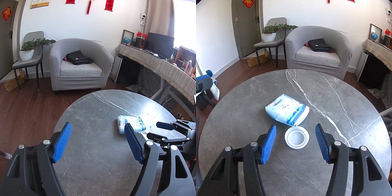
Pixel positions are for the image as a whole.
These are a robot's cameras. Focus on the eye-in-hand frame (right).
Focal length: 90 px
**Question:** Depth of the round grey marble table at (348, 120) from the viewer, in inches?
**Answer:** 6.8in

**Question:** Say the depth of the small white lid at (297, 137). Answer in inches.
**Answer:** 6.0in

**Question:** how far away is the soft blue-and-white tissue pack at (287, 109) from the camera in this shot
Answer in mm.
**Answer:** 160mm

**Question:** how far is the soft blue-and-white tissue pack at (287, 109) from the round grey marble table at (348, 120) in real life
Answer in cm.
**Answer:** 13.4cm

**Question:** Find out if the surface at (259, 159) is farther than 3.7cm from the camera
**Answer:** yes

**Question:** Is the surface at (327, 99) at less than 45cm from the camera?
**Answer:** yes

